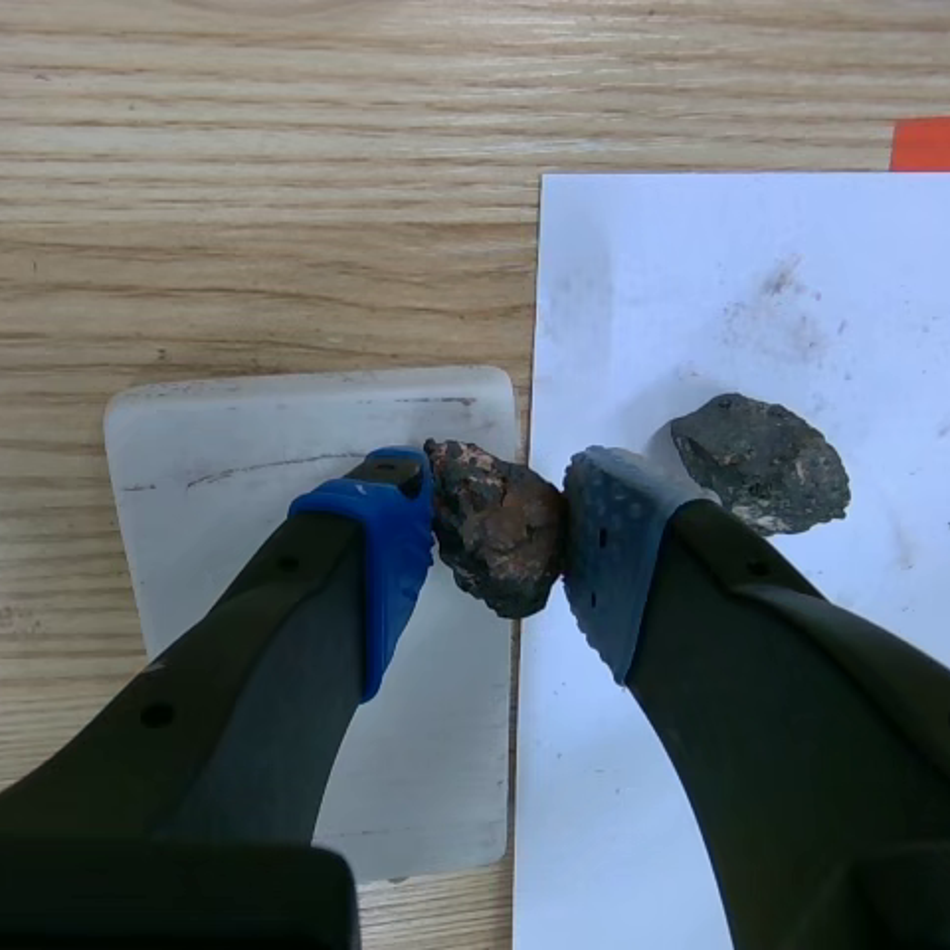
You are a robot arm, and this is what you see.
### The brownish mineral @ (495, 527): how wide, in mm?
approximately 22 millimetres

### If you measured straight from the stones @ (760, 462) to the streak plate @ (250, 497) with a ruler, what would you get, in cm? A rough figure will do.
approximately 8 centimetres

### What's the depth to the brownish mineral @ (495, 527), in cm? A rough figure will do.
approximately 13 centimetres

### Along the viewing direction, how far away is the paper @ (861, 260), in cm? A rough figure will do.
approximately 13 centimetres

